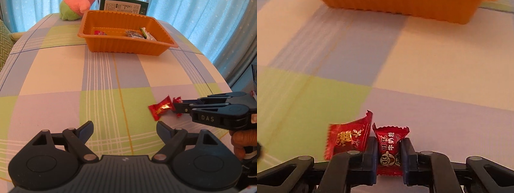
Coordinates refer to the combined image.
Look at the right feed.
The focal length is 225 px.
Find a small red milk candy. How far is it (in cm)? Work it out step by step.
Location: (390, 146)
Edge pixels: (385, 175), (391, 126)
Apparent size = √((391 − 385)² + (175 − 126)²) = 49 px
Physical size ≈ 3.2 cm
Depth = focal length × physical size ÷ apparent size = 225 × 3.2 ÷ 49 = 14.7 cm
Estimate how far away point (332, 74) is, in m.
0.237
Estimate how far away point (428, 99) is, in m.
0.205
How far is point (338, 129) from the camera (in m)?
0.132
